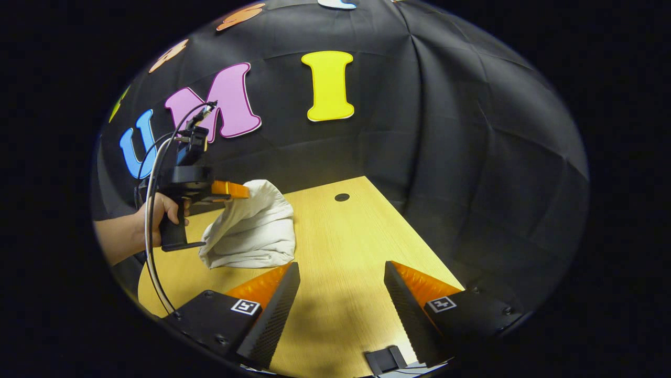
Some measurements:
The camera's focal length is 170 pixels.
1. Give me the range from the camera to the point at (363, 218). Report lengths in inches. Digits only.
18.7
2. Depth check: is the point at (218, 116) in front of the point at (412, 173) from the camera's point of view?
yes
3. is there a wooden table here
yes
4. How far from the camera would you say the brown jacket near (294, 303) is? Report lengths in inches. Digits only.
not in this picture
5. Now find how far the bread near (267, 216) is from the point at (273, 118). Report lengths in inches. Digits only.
bread not visible
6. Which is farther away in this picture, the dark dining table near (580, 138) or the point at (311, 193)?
dark dining table not found
